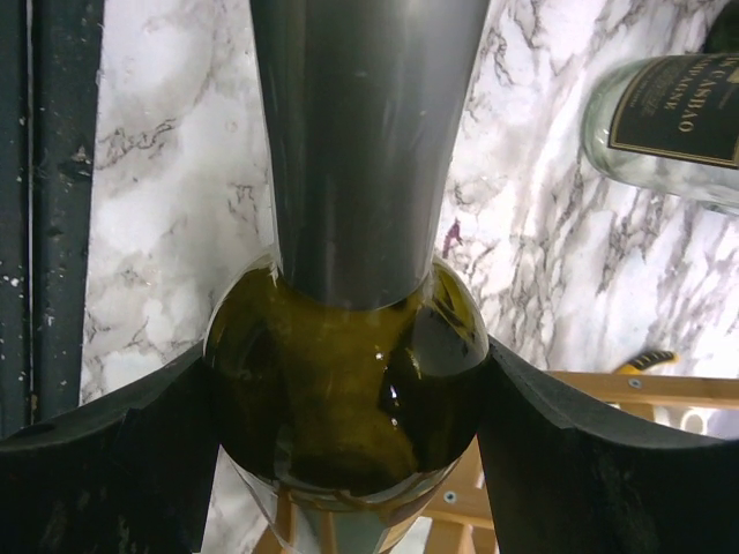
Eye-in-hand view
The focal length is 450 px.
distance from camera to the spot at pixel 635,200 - 366 millimetres
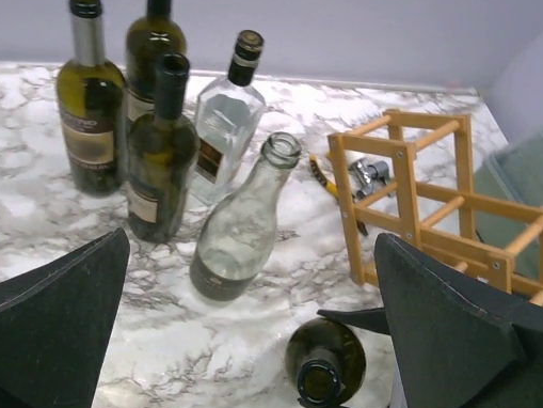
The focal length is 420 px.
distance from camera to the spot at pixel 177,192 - 476 millimetres
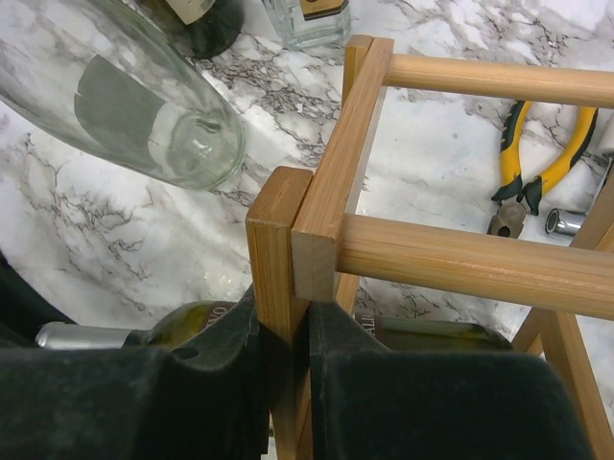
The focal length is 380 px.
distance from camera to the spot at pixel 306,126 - 321 millimetres
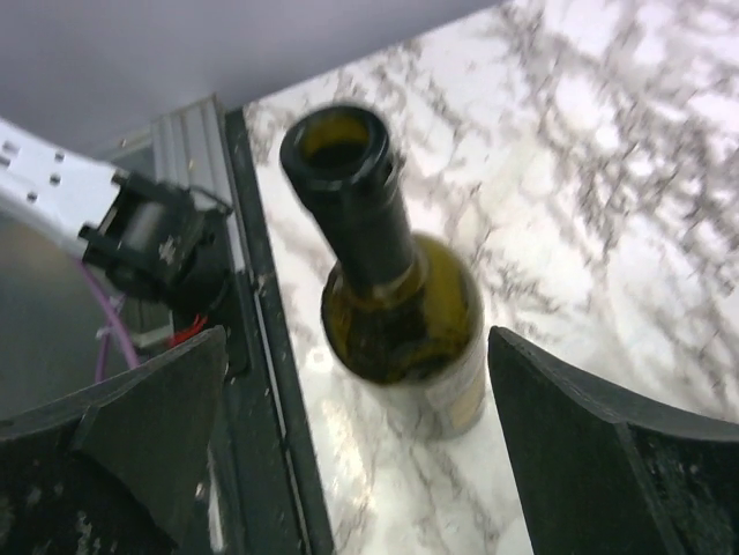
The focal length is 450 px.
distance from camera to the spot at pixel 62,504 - 71 millimetres
